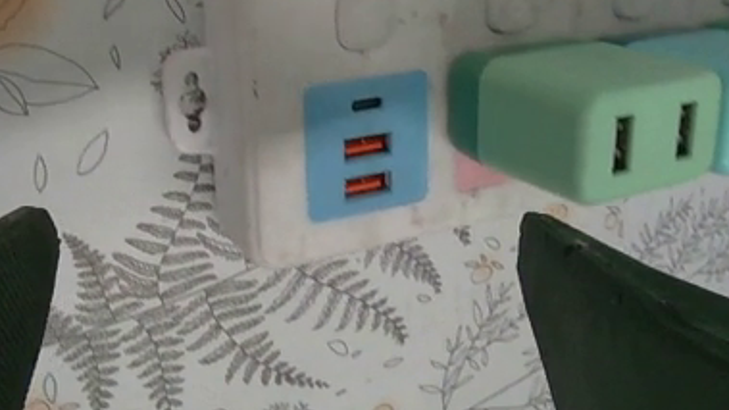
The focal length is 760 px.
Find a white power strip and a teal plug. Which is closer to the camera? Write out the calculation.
White power strip: at (308, 12), depth ≈ 16.9 cm
Teal plug: at (589, 120), depth ≈ 14.8 cm
Comparison: 14.8 < 16.9
Answer: teal plug
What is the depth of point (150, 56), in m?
0.19
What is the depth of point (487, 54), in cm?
18.4
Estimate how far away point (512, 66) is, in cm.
17.1
